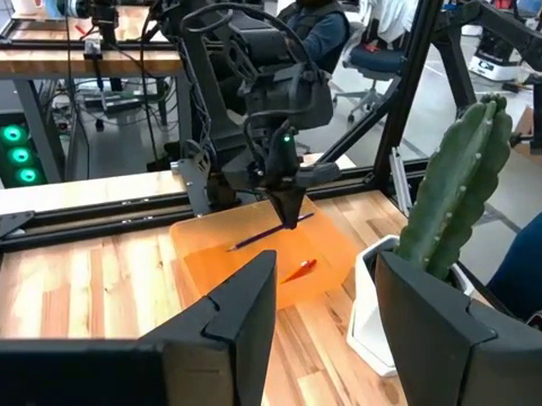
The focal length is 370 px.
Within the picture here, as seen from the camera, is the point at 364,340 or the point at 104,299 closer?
the point at 364,340

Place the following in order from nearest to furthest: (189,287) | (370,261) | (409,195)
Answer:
(370,261)
(189,287)
(409,195)

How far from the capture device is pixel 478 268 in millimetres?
1918

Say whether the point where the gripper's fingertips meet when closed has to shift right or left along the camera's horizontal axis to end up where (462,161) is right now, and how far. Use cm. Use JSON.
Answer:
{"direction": "right", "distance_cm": 16.5}

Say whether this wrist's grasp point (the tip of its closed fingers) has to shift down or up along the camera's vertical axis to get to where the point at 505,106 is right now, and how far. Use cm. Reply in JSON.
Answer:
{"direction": "up", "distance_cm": 11.0}

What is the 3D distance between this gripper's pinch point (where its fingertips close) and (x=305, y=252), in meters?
0.556

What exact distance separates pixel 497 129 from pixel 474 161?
0.036 meters

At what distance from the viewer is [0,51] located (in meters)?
1.426

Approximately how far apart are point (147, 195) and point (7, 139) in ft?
5.212

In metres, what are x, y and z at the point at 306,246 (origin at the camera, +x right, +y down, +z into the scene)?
(0.067, 0.080, 0.670)

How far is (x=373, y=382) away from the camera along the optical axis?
471mm

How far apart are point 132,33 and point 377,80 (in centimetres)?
221.6

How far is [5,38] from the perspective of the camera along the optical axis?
59.08 inches

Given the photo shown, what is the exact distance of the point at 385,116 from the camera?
0.744m

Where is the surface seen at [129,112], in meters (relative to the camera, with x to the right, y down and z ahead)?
(-0.999, -0.646, 2.684)

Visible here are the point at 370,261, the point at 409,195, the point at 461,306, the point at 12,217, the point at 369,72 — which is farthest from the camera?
the point at 369,72

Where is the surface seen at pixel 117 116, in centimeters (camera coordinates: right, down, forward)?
(-104.4, -59.4, 260.0)

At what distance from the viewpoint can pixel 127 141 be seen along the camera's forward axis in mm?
2415

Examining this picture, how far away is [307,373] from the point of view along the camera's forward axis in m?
0.478

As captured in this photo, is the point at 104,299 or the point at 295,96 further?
the point at 104,299

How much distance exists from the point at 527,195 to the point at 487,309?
122.13 inches

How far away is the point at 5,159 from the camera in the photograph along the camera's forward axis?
6.439 ft

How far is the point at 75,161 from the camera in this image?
211.2 cm

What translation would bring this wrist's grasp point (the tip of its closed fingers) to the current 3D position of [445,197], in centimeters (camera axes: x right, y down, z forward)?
(15.8, -2.5, 24.8)

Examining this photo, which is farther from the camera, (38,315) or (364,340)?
(38,315)

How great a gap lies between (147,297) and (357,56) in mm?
3089

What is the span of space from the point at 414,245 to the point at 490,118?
0.509ft
